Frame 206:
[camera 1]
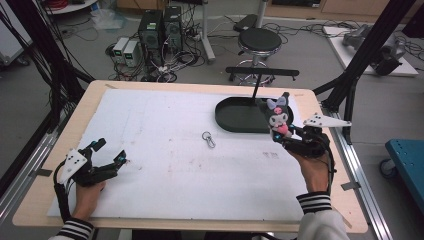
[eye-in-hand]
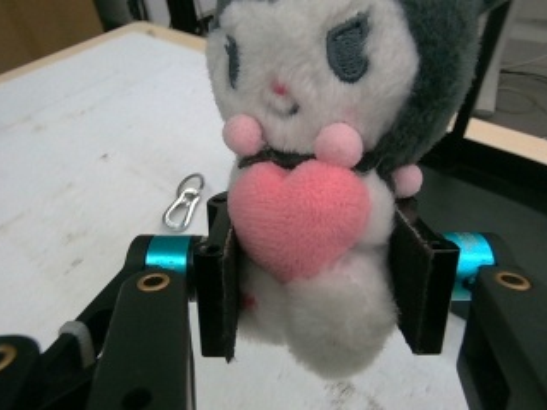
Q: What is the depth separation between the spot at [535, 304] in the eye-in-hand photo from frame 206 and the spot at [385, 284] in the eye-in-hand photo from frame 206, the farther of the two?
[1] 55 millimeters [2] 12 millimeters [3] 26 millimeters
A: [3]
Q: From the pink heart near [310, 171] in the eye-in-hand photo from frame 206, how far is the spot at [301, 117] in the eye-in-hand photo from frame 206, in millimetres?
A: 12 millimeters
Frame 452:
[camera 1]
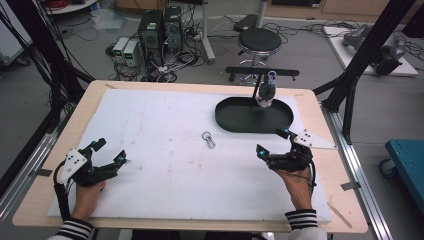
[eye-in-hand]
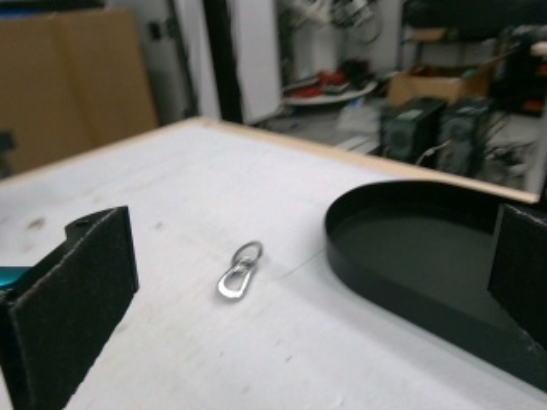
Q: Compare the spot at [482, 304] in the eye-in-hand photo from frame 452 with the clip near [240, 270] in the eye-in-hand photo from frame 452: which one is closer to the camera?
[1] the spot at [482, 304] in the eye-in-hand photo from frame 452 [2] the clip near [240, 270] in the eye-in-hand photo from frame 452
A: [1]
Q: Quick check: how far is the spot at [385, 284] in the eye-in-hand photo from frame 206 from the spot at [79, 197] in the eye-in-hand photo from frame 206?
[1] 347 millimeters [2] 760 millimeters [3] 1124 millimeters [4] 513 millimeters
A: [1]
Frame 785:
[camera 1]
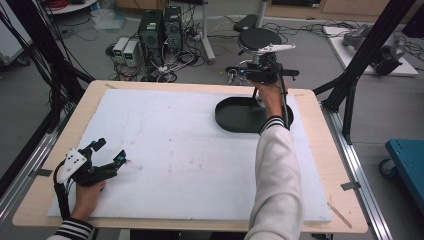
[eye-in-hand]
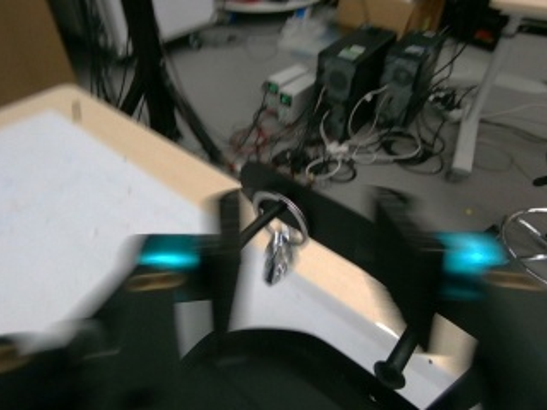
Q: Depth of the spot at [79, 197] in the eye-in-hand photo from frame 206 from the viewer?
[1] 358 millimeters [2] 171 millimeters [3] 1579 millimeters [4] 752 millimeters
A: [1]
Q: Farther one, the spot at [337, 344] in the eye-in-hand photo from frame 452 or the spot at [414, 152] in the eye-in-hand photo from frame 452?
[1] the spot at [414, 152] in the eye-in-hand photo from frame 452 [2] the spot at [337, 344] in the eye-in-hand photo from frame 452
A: [1]
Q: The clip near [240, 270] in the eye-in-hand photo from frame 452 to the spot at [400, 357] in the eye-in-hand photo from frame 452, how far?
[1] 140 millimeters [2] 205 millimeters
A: [1]
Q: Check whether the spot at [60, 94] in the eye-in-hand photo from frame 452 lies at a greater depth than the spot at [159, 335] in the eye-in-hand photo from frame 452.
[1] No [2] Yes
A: [2]
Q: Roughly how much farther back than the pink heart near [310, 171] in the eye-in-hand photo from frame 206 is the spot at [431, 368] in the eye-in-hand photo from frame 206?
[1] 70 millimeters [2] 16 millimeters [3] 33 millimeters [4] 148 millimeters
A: [4]
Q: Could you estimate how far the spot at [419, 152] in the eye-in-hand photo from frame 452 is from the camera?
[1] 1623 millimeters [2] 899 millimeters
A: [1]
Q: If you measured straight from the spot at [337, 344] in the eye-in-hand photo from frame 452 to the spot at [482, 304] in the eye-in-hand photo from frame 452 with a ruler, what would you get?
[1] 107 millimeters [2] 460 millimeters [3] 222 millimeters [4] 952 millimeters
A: [1]
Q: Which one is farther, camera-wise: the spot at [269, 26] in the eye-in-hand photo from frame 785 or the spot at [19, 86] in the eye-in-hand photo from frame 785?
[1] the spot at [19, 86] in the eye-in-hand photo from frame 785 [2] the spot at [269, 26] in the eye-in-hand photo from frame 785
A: [2]
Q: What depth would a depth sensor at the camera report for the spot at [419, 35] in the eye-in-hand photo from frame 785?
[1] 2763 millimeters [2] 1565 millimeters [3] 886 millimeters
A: [2]
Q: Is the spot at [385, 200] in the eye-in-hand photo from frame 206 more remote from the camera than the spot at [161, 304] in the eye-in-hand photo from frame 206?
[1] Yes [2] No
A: [1]
